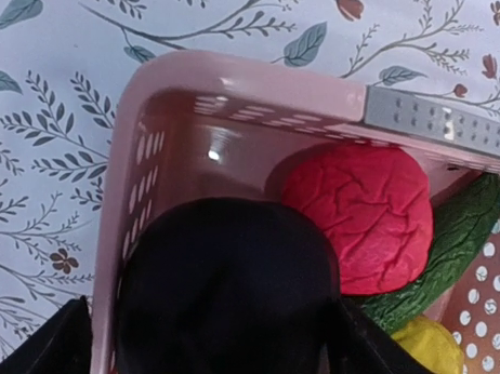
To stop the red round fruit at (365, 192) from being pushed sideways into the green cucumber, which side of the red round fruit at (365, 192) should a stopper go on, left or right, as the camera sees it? right
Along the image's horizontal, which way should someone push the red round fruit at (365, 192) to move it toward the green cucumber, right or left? right
